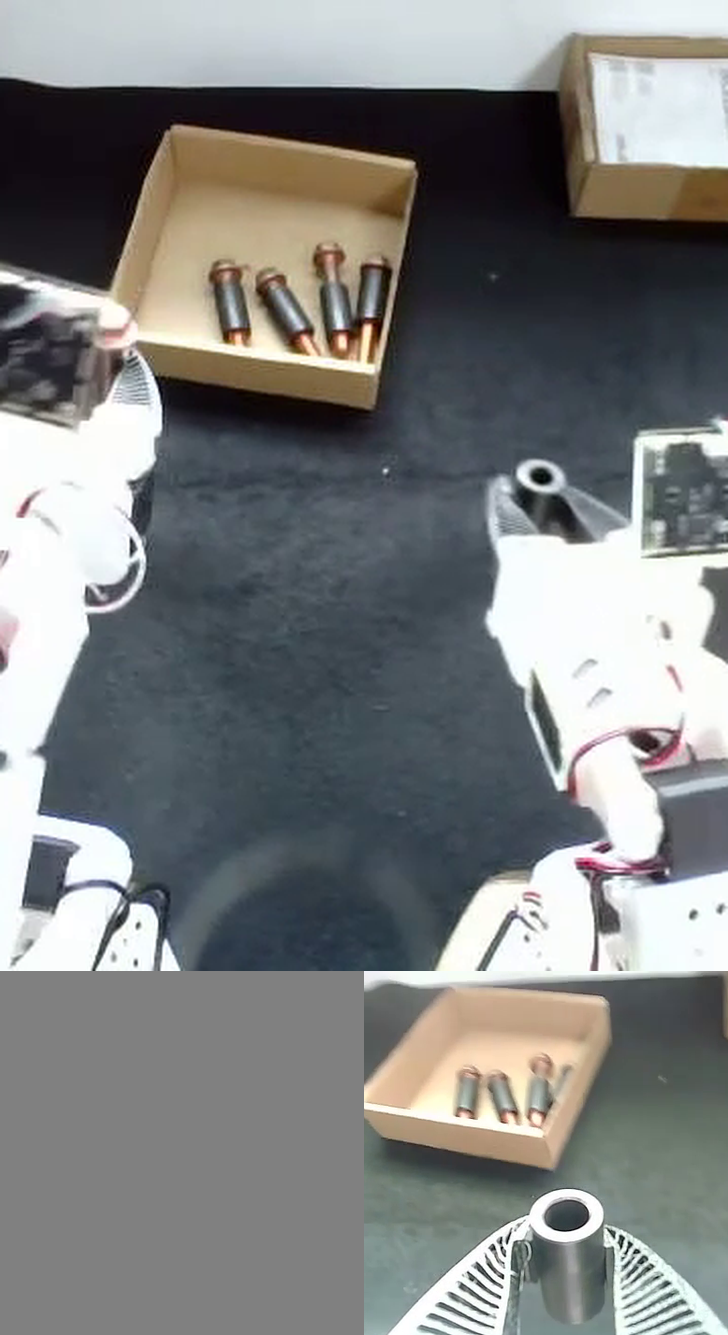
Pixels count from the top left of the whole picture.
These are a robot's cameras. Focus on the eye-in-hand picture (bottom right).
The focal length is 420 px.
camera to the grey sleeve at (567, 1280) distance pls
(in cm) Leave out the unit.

11.8

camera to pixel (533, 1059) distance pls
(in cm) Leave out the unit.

37.7

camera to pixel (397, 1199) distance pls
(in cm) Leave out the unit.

33.6

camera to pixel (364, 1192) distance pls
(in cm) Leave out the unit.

34.5

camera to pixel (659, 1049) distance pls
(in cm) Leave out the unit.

37.5

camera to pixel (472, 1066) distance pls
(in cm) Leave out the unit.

37.5

